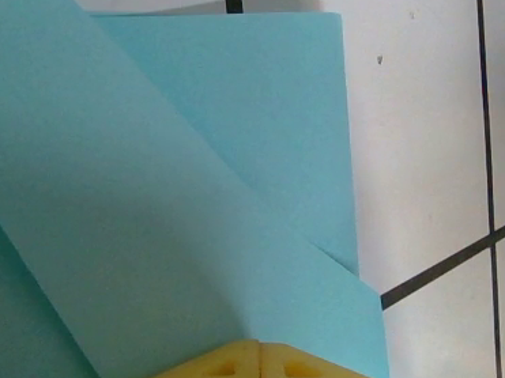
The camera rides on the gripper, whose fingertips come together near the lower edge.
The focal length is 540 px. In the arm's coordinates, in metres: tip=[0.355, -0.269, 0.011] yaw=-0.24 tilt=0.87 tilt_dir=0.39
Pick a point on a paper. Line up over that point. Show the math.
Paper: at (161, 260)
Spot straight below the gripper: (237, 365)
Gap right in the picture ≈ -0.017 m
Gap up in the picture ≈ 0.020 m
Picture right, in the arm's axes = (cos(yaw), sin(yaw)) = (cos(-0.24), sin(-0.24)) = (0.971, -0.238)
Picture up, in the arm's axes = (-sin(yaw), cos(yaw)) = (0.238, 0.971)
Move = gap right · picture right + gap up · picture up = -0.017 · (0.971, -0.238) + 0.020 · (0.238, 0.971) = (-0.012, 0.023) m
Target = tip + move = (0.355, -0.269) + (-0.012, 0.023) = (0.343, -0.246) m
Distance to move = √((-0.012)² + 0.023²) = 0.026 m
Lined up before the move (within 0.02 m)? 0.026 ≥ 0.02, so no
